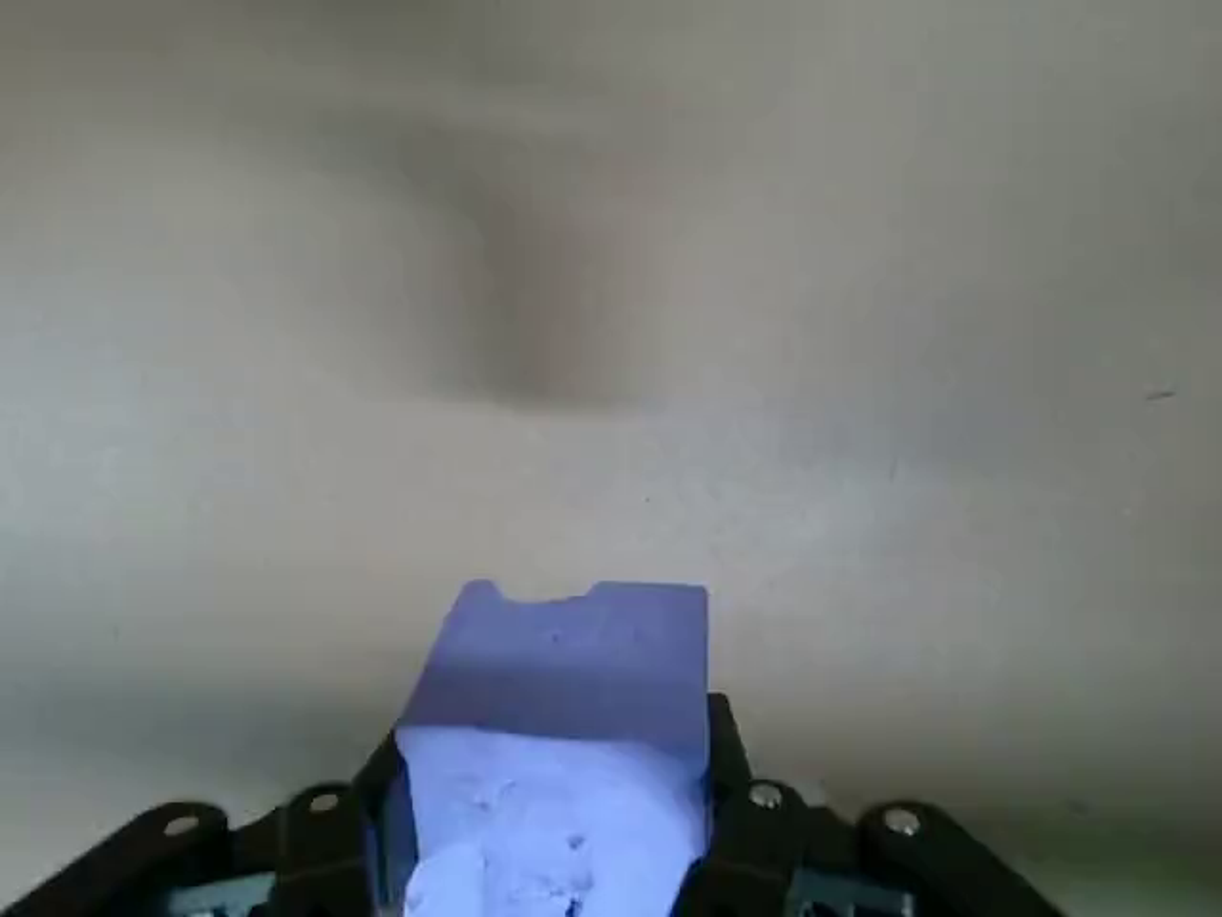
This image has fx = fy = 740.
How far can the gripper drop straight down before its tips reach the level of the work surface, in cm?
Roughly 14.8 centimetres
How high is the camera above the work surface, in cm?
Roughly 27.5 centimetres
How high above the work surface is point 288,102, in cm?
Roughly 0.0 centimetres
